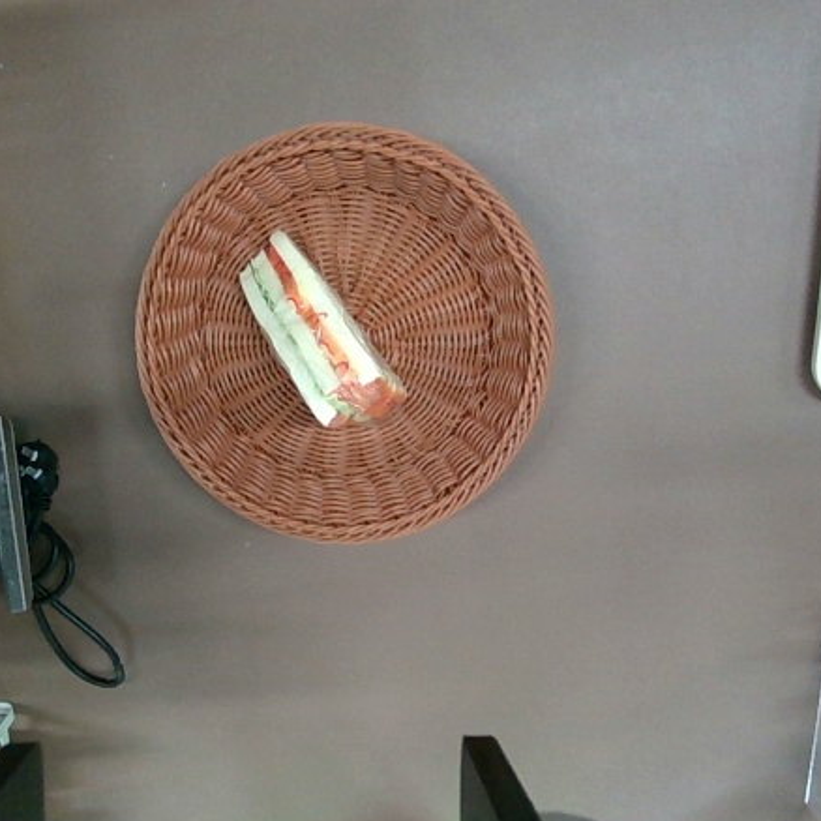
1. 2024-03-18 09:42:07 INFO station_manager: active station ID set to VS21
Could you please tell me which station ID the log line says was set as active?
The active station ID was set to VS21.
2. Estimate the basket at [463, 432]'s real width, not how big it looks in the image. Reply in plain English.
About 29.0 cm, judging by the image.
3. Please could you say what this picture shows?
The picture shows an overhead view of a sandwich in a round wicker basket on a grey-brown surface, with a black cable off to the left.
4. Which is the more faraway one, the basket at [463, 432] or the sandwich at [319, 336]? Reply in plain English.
The basket lies farther out.
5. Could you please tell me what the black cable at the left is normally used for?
Supplying electrical power
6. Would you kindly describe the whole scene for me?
A round, reddish-brown woven basket sits on a plain grey-brown surface, with a wrapped sandwich lying inside it. A coiled black cable with a plug is at the left, beside a grey metallic edge. Dark parts, probably from the gripper, show along the bottom, and pale objects are partly visible at the right edge.
